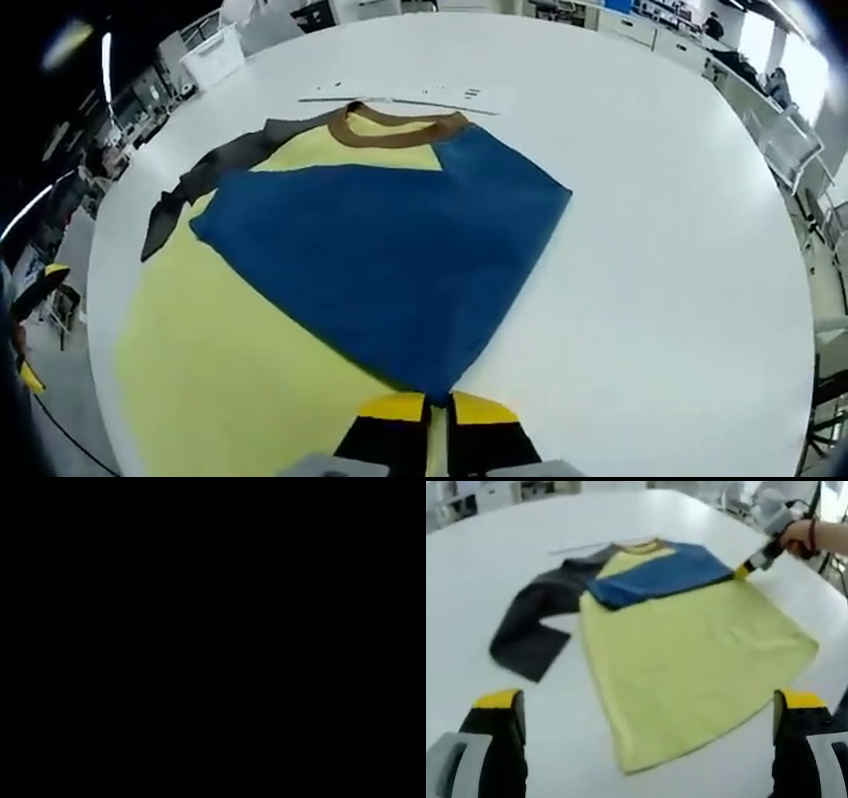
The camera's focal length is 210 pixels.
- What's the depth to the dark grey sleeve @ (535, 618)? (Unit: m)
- 0.298 meters
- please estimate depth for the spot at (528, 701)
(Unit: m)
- 0.221 meters
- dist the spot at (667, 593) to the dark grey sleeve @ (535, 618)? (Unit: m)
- 0.219 meters
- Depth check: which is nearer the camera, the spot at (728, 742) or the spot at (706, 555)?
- the spot at (728, 742)
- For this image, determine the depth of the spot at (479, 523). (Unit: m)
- 0.583 meters
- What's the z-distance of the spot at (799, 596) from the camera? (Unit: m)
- 0.388 meters
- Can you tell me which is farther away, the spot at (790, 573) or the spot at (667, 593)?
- the spot at (790, 573)
